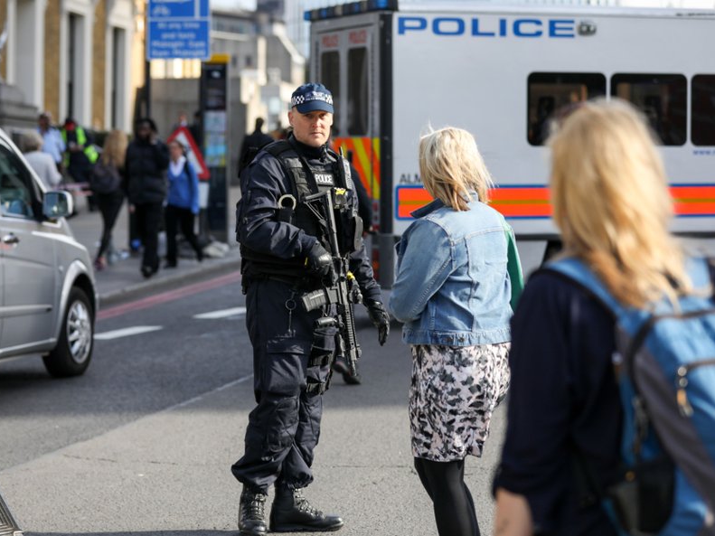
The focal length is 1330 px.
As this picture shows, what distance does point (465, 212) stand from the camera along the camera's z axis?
4.31 meters

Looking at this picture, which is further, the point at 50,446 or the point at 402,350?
the point at 402,350

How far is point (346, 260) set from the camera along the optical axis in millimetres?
5340

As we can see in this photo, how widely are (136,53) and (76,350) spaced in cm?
3895

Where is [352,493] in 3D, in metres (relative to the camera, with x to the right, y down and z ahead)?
(-0.02, 1.03, 6.07)

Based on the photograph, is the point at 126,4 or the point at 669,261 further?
the point at 126,4

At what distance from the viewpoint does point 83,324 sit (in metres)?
9.66

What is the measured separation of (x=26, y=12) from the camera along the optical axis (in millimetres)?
37509

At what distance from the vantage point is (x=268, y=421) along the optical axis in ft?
16.8

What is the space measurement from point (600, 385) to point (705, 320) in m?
0.22

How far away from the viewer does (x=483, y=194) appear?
433 cm

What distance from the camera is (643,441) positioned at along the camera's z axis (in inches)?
91.5

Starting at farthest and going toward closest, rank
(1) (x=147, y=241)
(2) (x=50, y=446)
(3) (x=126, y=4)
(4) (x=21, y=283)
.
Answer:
(3) (x=126, y=4) > (1) (x=147, y=241) > (4) (x=21, y=283) > (2) (x=50, y=446)

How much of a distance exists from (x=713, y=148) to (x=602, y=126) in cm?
1005

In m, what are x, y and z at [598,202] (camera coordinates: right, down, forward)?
(0.42, -0.12, 2.34)

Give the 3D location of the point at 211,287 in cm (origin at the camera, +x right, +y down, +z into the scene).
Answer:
(-171, 23, 1565)

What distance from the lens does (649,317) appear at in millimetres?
2292

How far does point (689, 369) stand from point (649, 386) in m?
0.07

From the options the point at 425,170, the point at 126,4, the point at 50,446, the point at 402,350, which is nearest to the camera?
the point at 425,170

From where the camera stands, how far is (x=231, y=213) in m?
29.6

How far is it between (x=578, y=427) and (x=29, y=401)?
6.77 m

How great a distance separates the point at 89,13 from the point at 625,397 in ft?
136

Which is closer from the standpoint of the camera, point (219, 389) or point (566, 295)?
point (566, 295)
